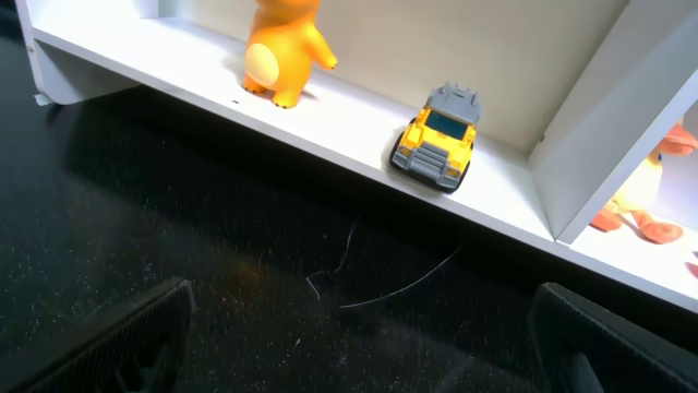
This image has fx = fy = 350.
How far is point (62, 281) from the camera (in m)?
0.244
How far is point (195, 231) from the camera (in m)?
0.316
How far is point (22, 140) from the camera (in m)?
0.348
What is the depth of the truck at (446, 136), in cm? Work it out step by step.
Real size ≈ 5.5 cm
Endpoints: (412, 119), (473, 150)
Size in pixels = √((473 - 412)² + (150 - 119)²) = 68 px
Distance = focal length × real size / size in pixels = 350 × 5.5 / 68 = 28.3 cm
